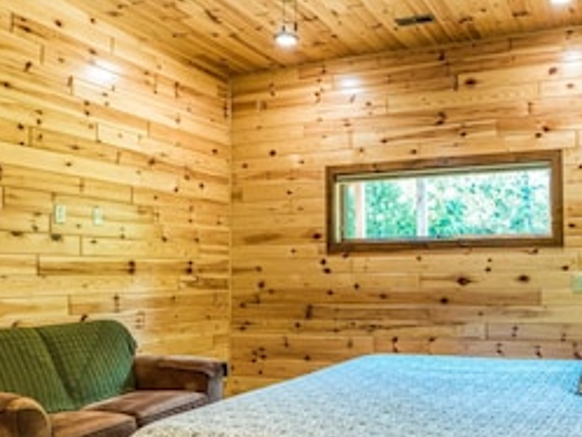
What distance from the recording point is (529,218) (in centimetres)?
434

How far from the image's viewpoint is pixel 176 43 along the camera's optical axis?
491 centimetres

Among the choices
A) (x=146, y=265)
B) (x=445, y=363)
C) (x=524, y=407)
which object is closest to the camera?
(x=524, y=407)

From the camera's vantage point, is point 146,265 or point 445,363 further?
point 146,265

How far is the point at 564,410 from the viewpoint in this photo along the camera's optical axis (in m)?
1.96

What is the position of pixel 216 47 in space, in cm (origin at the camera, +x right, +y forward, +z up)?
(-49, 499, 122)

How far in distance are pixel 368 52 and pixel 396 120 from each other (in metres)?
0.57

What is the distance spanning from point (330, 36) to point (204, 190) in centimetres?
154

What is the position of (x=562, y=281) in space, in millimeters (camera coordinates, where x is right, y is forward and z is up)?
(1847, 4116, -426)

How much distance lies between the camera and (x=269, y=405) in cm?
218

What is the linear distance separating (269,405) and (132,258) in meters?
2.61

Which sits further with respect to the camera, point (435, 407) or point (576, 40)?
point (576, 40)

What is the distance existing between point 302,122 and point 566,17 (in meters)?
2.09

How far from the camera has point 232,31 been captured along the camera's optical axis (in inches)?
184

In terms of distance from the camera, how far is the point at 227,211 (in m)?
5.46

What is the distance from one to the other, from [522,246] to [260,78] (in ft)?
8.25

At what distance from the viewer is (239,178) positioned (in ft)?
17.9

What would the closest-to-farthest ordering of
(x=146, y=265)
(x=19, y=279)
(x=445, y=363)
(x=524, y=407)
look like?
(x=524, y=407), (x=445, y=363), (x=19, y=279), (x=146, y=265)

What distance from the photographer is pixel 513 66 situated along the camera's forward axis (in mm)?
4440

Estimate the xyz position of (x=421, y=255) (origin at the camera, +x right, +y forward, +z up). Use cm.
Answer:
(98, 462, -28)

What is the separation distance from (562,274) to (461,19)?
5.99 ft

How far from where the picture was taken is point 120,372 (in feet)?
13.1

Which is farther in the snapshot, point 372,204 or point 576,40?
point 372,204
